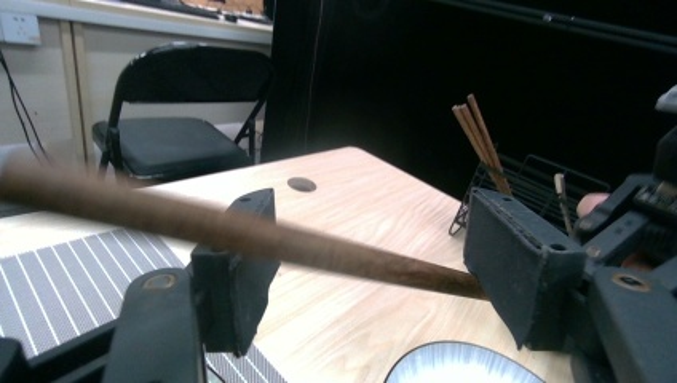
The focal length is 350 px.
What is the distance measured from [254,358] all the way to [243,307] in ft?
0.826

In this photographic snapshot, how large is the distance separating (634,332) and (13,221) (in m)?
0.493

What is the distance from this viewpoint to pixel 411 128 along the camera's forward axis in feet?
4.311

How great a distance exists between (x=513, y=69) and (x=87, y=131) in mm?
1534

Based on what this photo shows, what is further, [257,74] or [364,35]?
[364,35]

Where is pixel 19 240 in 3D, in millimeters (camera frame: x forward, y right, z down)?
(340, -316, 49)

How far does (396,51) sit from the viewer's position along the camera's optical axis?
1286mm

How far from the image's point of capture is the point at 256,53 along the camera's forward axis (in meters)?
0.959

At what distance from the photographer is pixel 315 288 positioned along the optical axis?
1.250ft

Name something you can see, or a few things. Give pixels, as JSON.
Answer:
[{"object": "chopstick", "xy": [320, 246]}]

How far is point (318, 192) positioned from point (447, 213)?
0.772 feet

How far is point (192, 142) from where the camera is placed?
1121 mm

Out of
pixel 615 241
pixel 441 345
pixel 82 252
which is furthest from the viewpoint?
pixel 82 252

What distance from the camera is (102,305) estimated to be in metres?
0.299

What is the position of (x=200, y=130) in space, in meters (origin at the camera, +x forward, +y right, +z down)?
(1.231, -0.495, -0.218)

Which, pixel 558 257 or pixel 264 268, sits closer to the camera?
pixel 558 257

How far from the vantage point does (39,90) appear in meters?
1.168

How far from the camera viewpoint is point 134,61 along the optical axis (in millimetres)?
754
